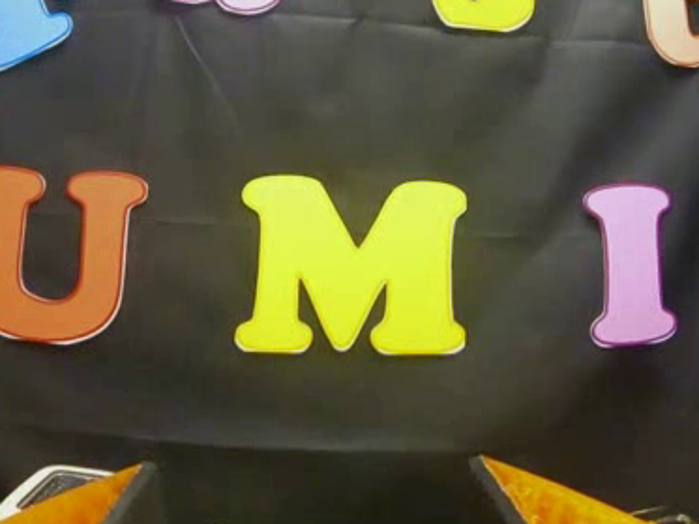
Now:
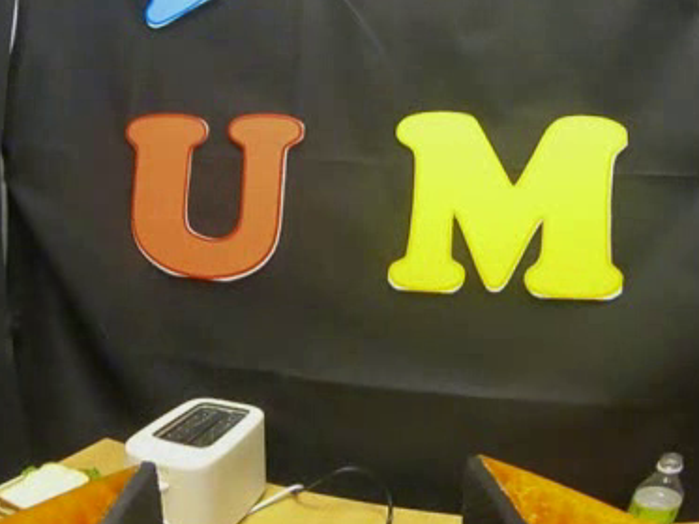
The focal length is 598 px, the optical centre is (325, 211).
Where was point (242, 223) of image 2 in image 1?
[82, 284]
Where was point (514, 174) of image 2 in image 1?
[358, 238]
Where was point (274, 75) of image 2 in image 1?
[117, 131]
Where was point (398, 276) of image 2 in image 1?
[245, 337]
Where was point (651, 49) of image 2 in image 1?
[491, 118]
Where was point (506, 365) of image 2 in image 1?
[356, 420]
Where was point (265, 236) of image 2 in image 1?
[106, 298]
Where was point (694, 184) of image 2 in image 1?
[529, 244]
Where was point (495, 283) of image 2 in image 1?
[342, 342]
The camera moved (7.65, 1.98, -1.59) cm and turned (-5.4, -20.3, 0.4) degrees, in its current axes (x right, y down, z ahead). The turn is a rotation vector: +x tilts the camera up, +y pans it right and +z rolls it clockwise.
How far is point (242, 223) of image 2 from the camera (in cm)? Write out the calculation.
Match in image 1: (82, 284)
Lens distortion: too large to triangulate
Depth by eye: about 91.5 cm
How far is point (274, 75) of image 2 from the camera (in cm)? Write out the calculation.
Match in image 1: (117, 131)
Lens distortion: too large to triangulate
Depth by eye: about 91.0 cm
